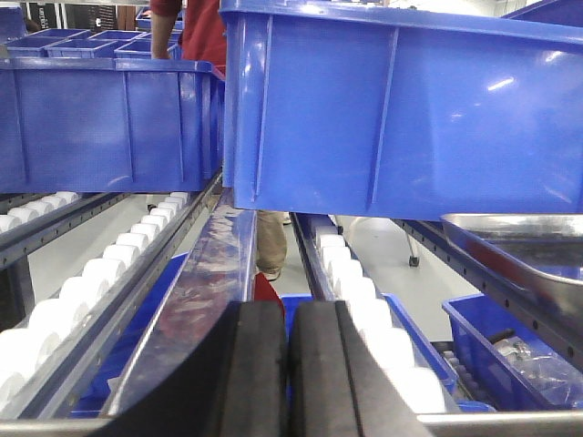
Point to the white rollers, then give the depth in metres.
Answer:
[355,283], 0.307 metres

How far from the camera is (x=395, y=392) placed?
0.072 m

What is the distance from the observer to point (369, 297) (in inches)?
11.53

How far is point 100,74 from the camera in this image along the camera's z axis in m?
0.569

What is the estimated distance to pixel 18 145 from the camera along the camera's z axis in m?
0.580

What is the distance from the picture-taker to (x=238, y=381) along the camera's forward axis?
0.246ft

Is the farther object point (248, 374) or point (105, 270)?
point (105, 270)

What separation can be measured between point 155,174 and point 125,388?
0.463 metres

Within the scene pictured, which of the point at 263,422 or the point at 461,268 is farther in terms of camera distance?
the point at 461,268

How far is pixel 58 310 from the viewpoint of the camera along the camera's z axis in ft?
0.841

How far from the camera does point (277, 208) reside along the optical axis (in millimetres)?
400

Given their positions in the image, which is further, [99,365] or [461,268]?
[461,268]

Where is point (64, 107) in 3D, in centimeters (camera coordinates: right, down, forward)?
(-27.3, -11.6, 57.7)

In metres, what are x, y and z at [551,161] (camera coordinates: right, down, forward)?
(0.238, -0.033, 0.397)

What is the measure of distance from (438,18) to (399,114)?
79 mm

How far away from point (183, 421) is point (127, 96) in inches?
22.55

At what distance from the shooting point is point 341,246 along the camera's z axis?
0.373m

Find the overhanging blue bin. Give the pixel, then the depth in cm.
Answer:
[401, 119], 38.0 cm

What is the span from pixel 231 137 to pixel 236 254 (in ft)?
0.477
